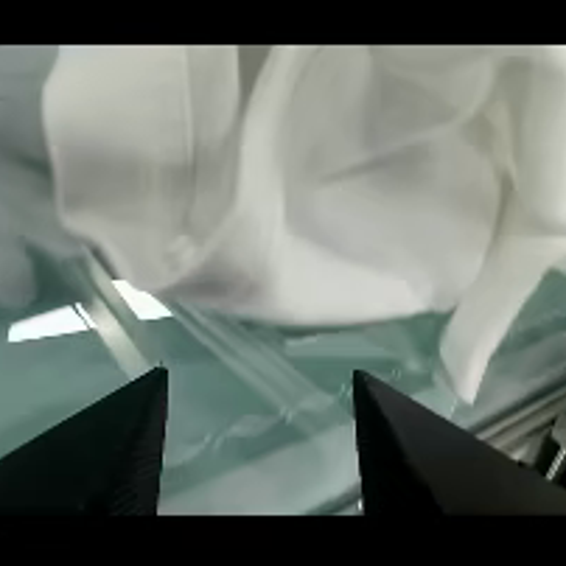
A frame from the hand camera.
[INFO] the surface at (119, 315) z distance from camera: 0.180 m
[INFO] greater camera distance (the surface at (264, 298), the surface at (556, 455)): the surface at (556, 455)
[INFO] further back: the surface at (113, 113) or the surface at (253, 250): the surface at (253, 250)
[INFO] camera depth of the surface at (469, 155): 0.253 m
[INFO] the surface at (15, 228) observed depth: 0.148 m
[INFO] measured distance the surface at (264, 298) to the surface at (469, 155): 0.103 m
